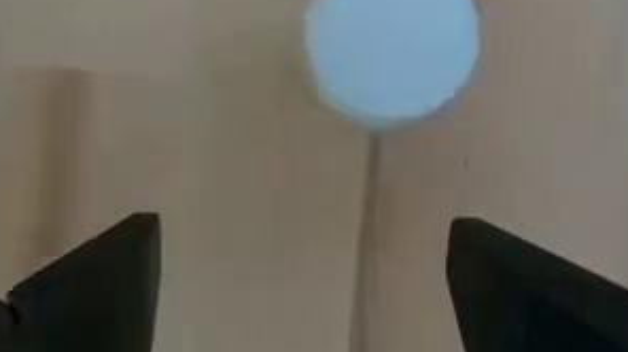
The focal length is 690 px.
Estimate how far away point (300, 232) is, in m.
0.173
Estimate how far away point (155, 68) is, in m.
0.170
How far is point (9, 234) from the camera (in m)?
0.171
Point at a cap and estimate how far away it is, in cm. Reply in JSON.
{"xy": [391, 34], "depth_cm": 10.9}
